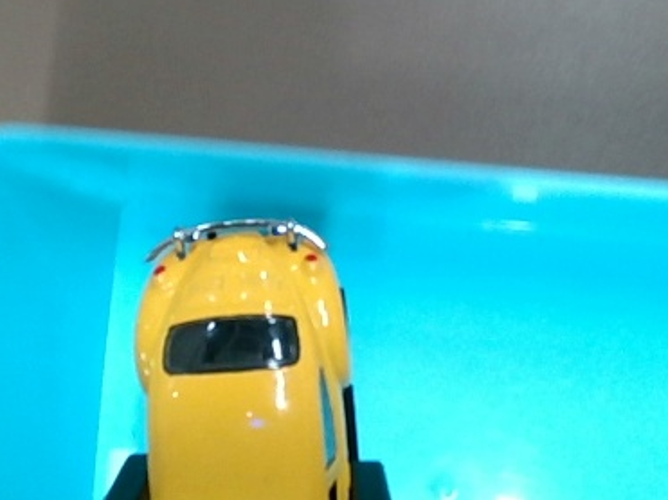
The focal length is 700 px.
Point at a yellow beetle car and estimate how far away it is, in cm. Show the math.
Location: (242, 337)
Endpoints: (148, 458), (351, 440)
Size in pixels = √((351 - 148)² + (458 - 440)²) = 204 px
Actual size ≈ 4.2 cm
Distance = focal length × actual size / size in pixels = 700 × 4.2 / 204 = 14.4 cm
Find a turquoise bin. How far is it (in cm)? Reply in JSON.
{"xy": [614, 373], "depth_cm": 28.1}
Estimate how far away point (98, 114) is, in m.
0.305
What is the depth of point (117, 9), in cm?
30.4
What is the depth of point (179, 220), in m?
0.301
